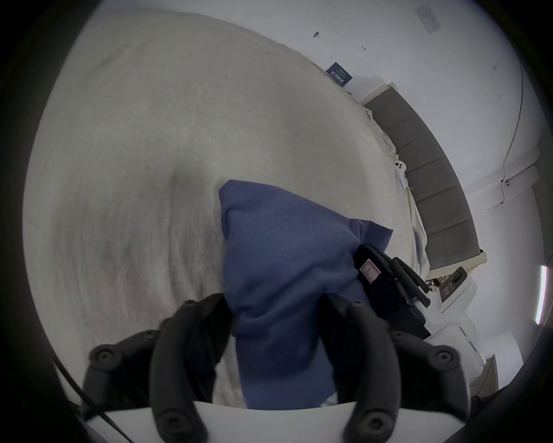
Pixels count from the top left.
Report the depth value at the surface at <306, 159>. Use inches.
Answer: 8.0in.
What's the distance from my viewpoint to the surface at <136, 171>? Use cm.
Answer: 8.5cm.
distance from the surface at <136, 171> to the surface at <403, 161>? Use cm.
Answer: 100.1cm.
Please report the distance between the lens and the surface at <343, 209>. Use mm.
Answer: 223mm.
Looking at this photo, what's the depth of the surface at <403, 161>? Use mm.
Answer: 669mm.
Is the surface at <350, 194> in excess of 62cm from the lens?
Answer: No.
